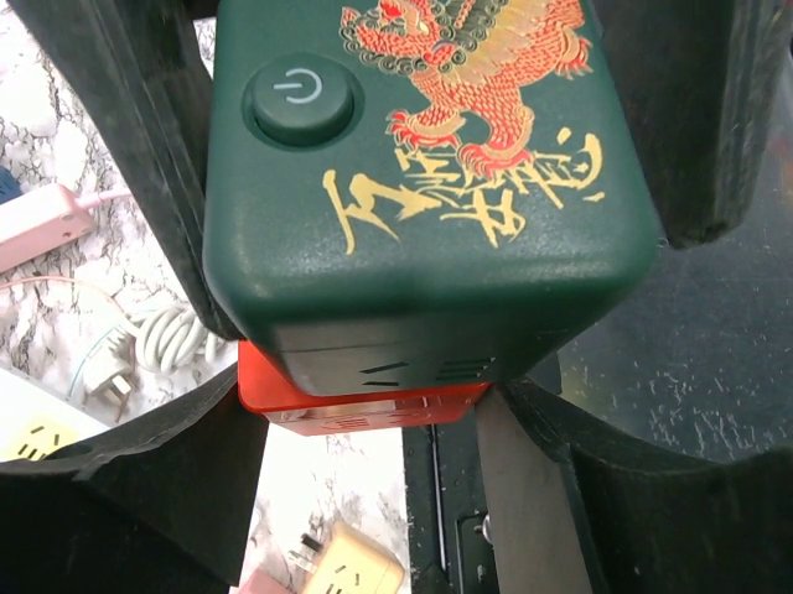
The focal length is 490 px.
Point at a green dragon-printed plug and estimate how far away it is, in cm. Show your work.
Position in the image: (430, 210)
Edge pixels: (207, 197), (648, 197)
Size in the image = 648 - 207 = 441 px
Actual size: about 5.3 cm
Distance = focal length * actual size / size in the image = 490 * 5.3 / 441 = 5.9 cm
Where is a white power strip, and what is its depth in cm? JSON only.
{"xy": [40, 423], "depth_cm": 32.3}
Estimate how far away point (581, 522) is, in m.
0.07
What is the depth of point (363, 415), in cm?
13.0
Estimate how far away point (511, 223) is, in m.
0.06
